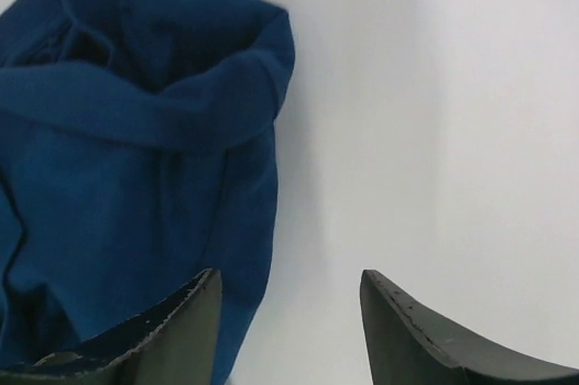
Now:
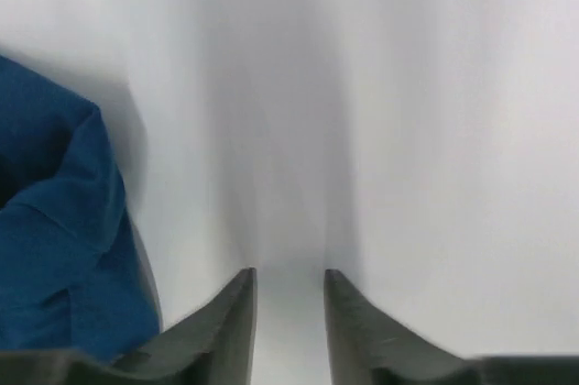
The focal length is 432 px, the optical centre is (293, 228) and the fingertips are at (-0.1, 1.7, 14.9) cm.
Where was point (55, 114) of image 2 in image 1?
[254, 12]
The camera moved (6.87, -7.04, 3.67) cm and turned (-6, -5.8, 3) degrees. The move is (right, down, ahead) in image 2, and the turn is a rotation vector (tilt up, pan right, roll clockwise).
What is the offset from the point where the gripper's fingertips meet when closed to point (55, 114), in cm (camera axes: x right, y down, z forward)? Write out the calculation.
In image 1: (254, 12)
Lens distortion: small
With the camera's turn undone = (254, 12) rotated by (6, 5.8, -3) degrees = (284, -45)
Disparity in x = 284 - 55 = 229 px
Pixels from centre = 284 - 293 = -9 px
Depth = (focal length × move right - pixels from centre × move ahead) / disparity = (432 × 6.87 - (-9) × 3.67) / 229 = (2967.84 - (-33.03)) / 229 = 3000.87 / 229 = 13.1 cm
Right of the camera = (x - centre x) × depth / focal length = (55 - 293) × 13.1 / 432 = -7.2 cm
Down from the camera = (y - centre y) × depth / focal length = (114 - 228) × 13.1 / 432 = -3.5 cm
Offset = (right, down, depth) - fingertips = (-7.2, -3.5, 13.1) - (-0.1, 1.7, 14.9) = (-7.1, -5.2, -1.8) cm
Is that point where the fingertips would close? no
